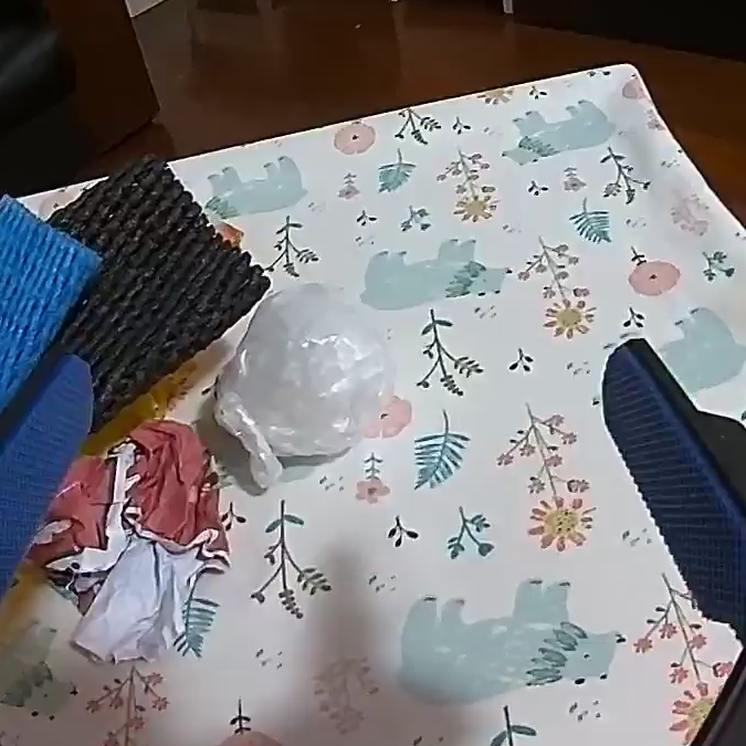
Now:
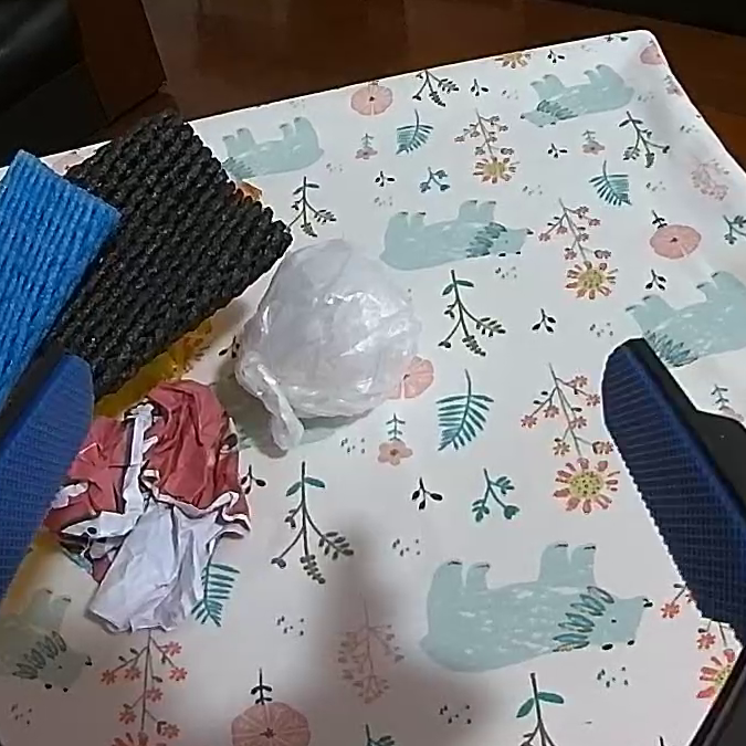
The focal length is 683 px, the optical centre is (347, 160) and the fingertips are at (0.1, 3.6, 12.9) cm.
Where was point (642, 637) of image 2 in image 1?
[615, 671]
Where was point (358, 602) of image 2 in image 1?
[335, 637]
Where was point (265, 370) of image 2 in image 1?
[244, 411]
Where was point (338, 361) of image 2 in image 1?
[315, 402]
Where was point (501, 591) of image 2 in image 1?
[475, 626]
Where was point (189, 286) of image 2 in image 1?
[169, 329]
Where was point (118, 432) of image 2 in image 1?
[101, 470]
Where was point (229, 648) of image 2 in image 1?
[210, 679]
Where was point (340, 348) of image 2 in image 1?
[316, 390]
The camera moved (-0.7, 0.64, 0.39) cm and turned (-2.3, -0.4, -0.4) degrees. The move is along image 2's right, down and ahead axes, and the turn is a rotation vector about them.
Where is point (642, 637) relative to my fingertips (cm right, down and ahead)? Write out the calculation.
Same point in image 1: (615, 671)
Lens distortion: too large to triangulate
Depth: about 14.6 cm
Right of the camera: about 8.5 cm
Down from the camera: about 13.6 cm
From the fingertips = (right, down, depth) - fingertips = (8.5, 13.6, 14.6) - (0.1, 3.6, 12.9) = (8.4, 10.0, 1.7) cm
Is that point where the fingertips would close? no
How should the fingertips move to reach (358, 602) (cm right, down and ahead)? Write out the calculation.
Same point in image 1: (335, 637)
Lens distortion: too large to triangulate
Depth: about 17.6 cm
Right of the camera: about 0.4 cm
Down from the camera: about 13.5 cm
From the fingertips = (right, down, depth) - fingertips = (0.4, 13.5, 17.6) - (0.1, 3.6, 12.9) = (0.3, 9.9, 4.7) cm
Is that point where the fingertips would close? no
